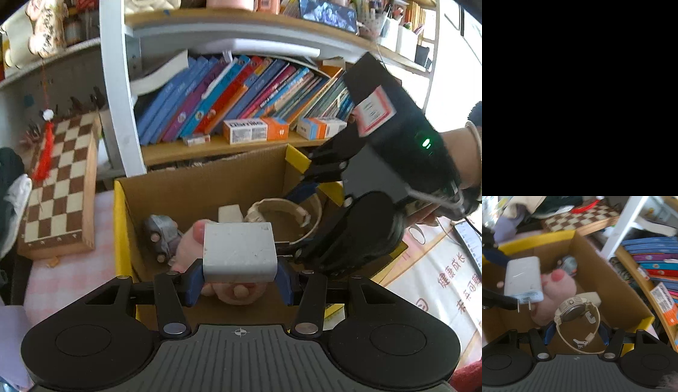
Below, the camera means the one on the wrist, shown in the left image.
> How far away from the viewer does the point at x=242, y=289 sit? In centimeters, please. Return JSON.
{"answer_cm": 20.8}
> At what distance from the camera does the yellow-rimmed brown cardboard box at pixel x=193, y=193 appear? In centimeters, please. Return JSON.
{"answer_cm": 28.8}
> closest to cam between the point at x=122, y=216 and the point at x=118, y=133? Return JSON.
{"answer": "point at x=122, y=216"}
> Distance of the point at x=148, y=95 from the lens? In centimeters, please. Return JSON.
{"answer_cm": 42.0}
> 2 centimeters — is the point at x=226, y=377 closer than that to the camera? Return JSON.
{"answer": false}
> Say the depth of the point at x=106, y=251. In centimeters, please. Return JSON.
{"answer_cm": 29.5}
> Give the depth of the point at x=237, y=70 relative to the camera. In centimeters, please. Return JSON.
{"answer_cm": 43.0}
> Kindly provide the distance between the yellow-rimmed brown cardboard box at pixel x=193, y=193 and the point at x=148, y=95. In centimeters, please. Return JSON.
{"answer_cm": 29.9}
